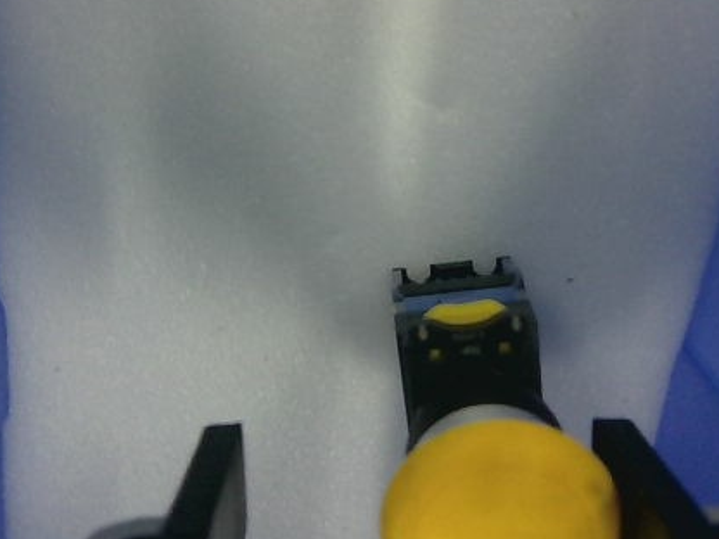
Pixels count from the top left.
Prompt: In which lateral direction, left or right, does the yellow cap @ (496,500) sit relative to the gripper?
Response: right

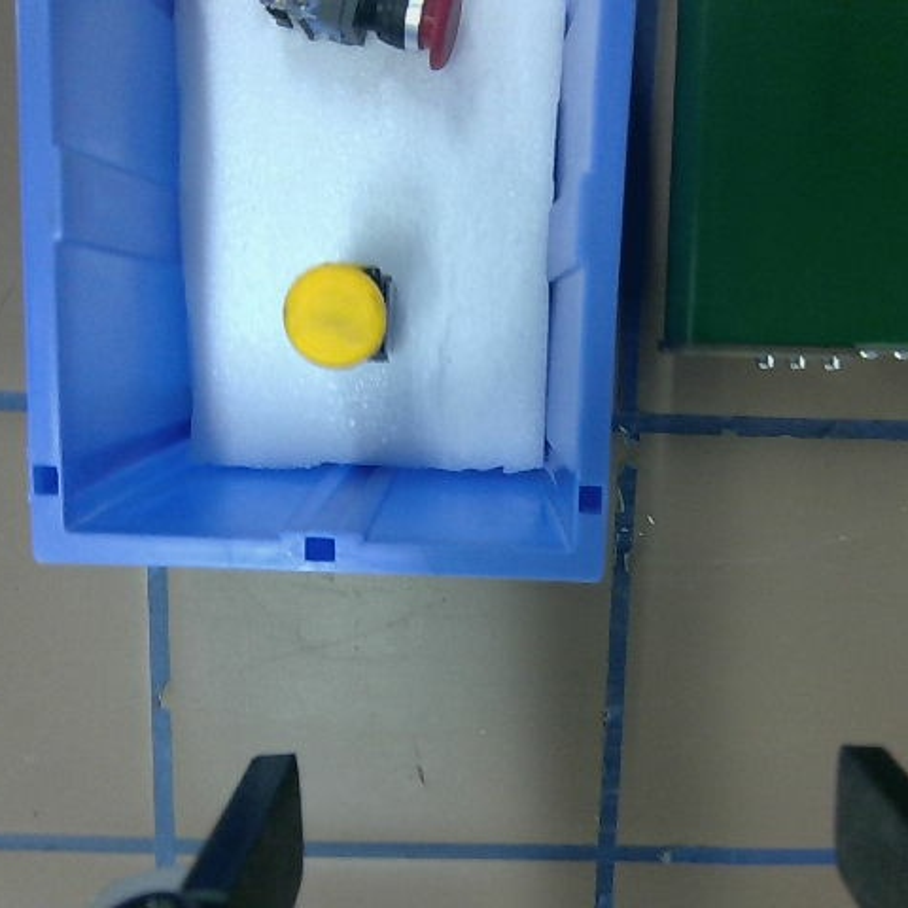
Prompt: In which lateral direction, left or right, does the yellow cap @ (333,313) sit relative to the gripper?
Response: left

